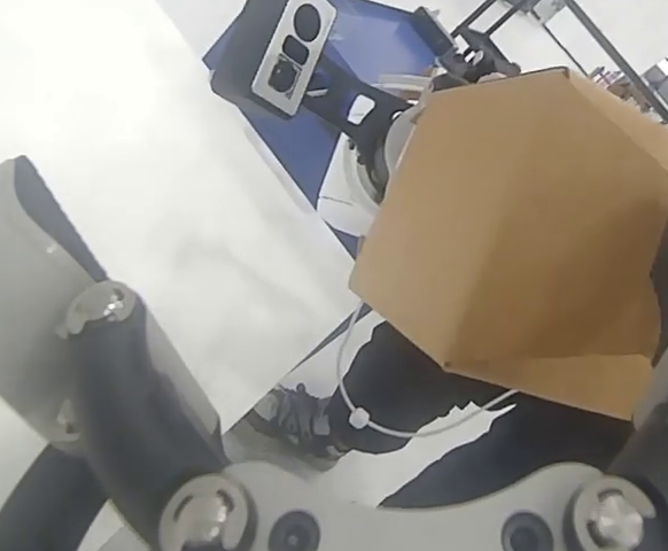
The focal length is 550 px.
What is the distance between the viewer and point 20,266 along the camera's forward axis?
89mm

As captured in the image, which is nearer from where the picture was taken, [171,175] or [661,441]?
[661,441]

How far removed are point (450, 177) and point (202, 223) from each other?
0.43 m

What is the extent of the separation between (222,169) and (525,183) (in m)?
0.53

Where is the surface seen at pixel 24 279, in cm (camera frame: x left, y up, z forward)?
(4.6, 0.0, 8.9)

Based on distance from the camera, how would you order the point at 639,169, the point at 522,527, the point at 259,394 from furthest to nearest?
1. the point at 259,394
2. the point at 639,169
3. the point at 522,527

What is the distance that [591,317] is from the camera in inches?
5.44

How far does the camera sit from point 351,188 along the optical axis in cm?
37.3

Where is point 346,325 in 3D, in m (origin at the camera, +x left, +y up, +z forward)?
(-0.014, -0.053, 0.630)

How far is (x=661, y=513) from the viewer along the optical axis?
0.07 meters

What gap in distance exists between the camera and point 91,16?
1.995 ft

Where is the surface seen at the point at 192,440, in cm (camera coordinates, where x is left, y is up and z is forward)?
(1.8, -2.1, 7.9)

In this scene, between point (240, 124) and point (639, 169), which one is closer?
point (639, 169)

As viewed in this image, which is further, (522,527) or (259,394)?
(259,394)

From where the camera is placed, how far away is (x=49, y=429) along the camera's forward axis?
9.2 cm

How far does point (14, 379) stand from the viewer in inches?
3.57

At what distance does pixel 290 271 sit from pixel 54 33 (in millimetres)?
343

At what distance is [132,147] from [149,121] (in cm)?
5.1

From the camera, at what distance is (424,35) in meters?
1.05

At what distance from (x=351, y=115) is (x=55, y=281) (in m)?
0.26

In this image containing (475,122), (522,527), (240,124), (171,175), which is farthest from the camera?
(240,124)

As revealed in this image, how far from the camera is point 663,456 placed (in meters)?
0.07

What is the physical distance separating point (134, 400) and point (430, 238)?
10.5 centimetres
